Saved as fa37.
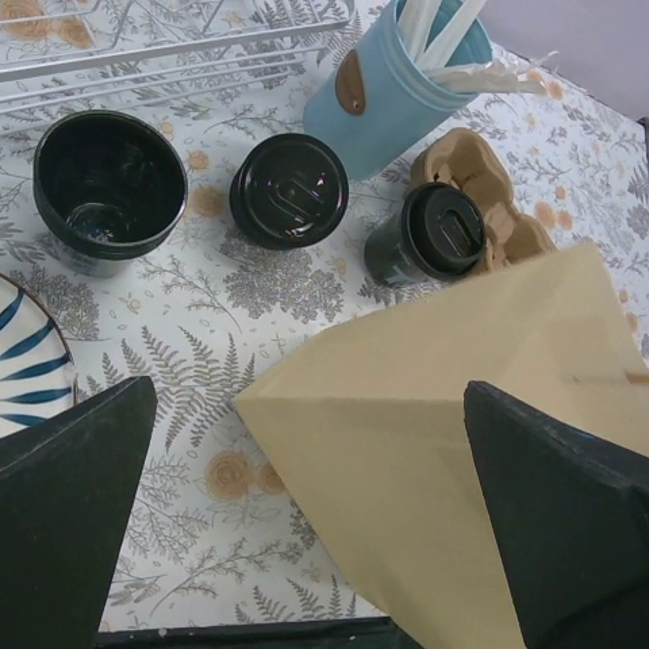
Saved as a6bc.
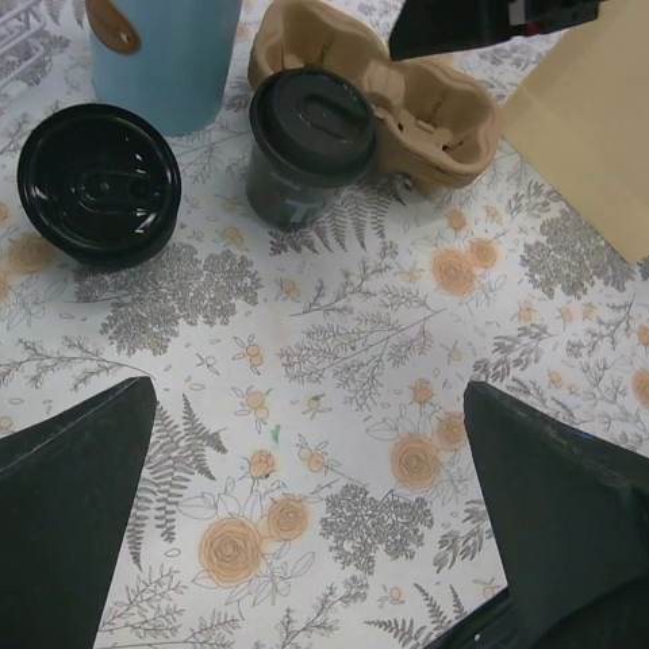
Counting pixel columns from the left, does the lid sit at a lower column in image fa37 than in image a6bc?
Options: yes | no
no
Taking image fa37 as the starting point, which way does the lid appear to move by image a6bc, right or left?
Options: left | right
left
